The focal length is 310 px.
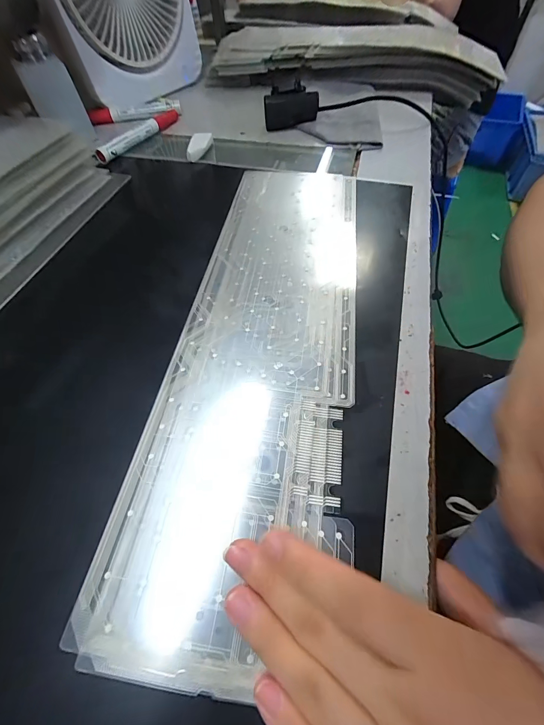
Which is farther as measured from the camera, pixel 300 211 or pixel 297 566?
pixel 300 211

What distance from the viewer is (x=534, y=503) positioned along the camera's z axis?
121 millimetres

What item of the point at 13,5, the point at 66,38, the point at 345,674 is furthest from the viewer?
the point at 66,38

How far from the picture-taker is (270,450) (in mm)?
182

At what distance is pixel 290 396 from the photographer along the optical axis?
0.200 m

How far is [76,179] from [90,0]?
1.056ft

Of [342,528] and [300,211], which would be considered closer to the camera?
[342,528]

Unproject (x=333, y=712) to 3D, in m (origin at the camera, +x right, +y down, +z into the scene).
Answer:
(0.023, 0.129, 0.113)

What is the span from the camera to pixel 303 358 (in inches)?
8.47

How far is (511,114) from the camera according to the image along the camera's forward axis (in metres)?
1.988

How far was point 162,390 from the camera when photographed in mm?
207

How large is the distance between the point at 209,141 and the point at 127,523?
44.8cm

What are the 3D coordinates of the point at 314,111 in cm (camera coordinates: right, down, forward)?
(5.6, -33.2, 40.8)

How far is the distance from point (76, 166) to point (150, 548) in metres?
0.373

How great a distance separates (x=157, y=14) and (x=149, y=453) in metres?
0.624

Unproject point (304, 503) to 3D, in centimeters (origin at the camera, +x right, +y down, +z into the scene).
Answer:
(1.8, 7.7, 16.8)

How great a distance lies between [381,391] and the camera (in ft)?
0.660

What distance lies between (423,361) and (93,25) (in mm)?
665

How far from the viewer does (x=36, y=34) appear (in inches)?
13.31

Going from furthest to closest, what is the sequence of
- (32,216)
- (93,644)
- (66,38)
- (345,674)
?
1. (66,38)
2. (32,216)
3. (93,644)
4. (345,674)

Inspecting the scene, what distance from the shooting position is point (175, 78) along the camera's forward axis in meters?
0.501

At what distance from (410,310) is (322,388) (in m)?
0.099
